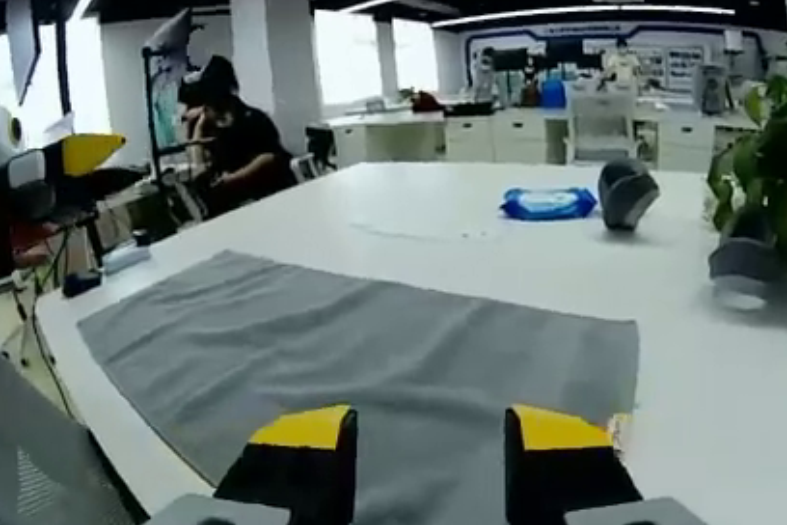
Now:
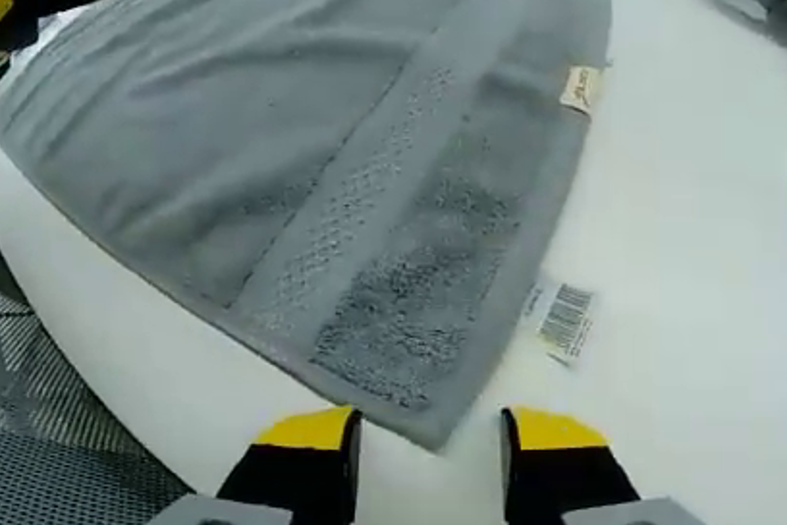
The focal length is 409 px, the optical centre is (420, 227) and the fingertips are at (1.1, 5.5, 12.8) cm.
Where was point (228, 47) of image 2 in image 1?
[347, 384]
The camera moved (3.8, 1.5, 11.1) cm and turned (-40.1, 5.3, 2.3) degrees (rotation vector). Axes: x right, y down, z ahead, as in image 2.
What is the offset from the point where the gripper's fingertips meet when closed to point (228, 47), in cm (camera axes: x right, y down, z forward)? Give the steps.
Same point in image 1: (347, 384)
Lens distortion: too large to triangulate
Estimated depth ~ 24.2 cm
Right of the camera ~ -13.4 cm
Down from the camera ~ -12.6 cm
Offset = (right, down, depth) - fingertips = (-13.4, -12.6, 24.2) - (1.1, 5.5, 12.8) = (-14.5, -18.1, 11.4) cm
Between the fingers? no
